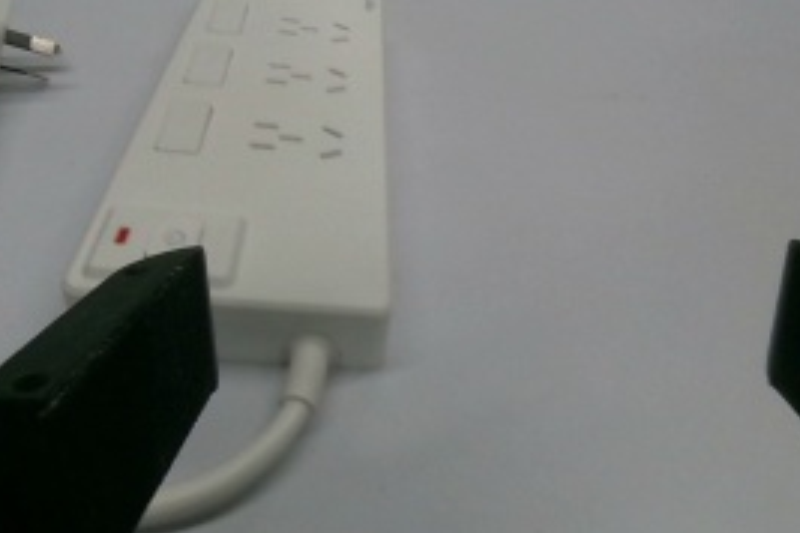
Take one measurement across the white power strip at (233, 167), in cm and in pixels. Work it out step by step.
Real size ~ 8.4 cm
Edge pixels: (126, 153), (385, 189)
Size in pixels = sqrt((385 - 126)**2 + (189 - 153)**2) = 261 px
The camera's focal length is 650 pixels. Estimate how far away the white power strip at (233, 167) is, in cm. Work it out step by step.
Depth = focal length * real size / size in pixels = 650 * 8.4 / 261 = 20.9 cm
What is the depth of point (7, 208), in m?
0.214
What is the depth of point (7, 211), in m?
0.213
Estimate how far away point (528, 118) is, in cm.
31.9
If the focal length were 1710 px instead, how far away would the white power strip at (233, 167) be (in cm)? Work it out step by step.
Depth = focal length * real size / size in pixels = 1710 * 8.4 / 261 = 55.0 cm
